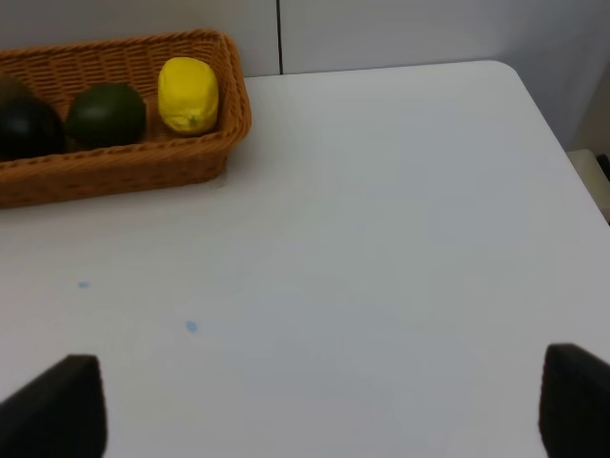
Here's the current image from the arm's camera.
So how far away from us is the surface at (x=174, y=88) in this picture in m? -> Approx. 0.542 meters
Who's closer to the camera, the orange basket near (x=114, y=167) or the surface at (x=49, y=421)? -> The surface at (x=49, y=421)
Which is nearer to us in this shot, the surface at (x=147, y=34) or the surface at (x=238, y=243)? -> The surface at (x=238, y=243)
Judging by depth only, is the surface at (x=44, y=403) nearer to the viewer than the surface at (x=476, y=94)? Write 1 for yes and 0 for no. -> 1
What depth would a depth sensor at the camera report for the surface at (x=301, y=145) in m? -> Approx. 0.595 meters
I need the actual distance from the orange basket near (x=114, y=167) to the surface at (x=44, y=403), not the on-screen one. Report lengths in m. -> Approx. 0.416 meters
